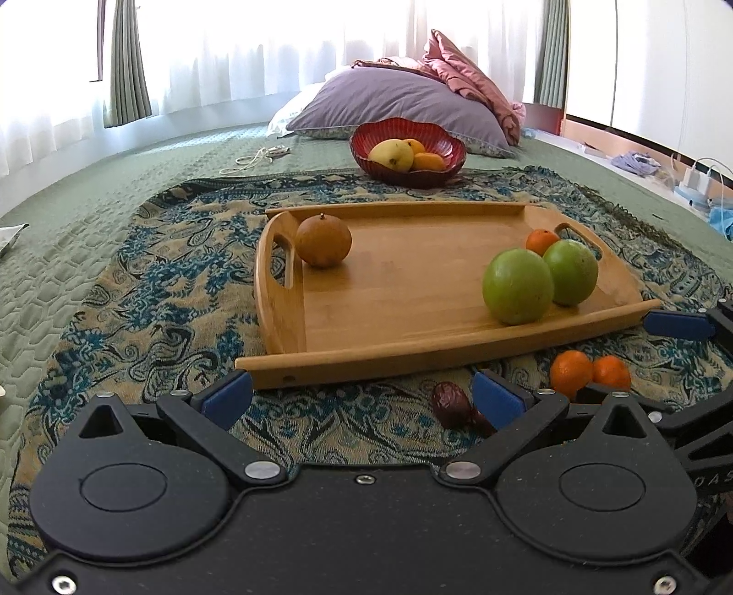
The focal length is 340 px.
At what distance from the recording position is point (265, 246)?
28.2 cm

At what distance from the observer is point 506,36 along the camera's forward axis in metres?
1.311

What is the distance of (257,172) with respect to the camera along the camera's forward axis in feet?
2.149

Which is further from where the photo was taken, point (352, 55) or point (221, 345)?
point (352, 55)

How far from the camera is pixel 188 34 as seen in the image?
1120 mm

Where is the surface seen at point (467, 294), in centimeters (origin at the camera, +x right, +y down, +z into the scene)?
(8.8, 0.5, 28.6)

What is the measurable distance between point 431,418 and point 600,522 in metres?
0.157

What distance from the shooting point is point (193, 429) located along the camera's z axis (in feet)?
0.233

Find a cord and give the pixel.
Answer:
(257, 158)

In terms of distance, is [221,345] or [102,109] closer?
[221,345]

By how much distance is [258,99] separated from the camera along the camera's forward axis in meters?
1.405

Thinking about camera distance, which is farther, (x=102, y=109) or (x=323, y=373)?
(x=102, y=109)

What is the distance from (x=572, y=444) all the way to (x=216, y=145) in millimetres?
1203

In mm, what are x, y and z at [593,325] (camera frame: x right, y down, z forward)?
(184, 30, 229)

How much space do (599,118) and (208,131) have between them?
1.870m

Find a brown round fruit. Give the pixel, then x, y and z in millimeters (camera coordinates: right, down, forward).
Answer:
(323,241), at (-36, -41, 296)

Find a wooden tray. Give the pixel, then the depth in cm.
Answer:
(412, 293), 28.7 cm

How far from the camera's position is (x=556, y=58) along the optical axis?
130.7 cm

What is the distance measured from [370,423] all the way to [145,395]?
14.9 cm

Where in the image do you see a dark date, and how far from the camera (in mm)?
[451, 405], 180 mm

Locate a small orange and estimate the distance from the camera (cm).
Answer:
(542, 239), 31.9 cm

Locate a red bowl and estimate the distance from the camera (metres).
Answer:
(451, 151), 0.605 metres

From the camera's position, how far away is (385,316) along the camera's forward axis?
262mm
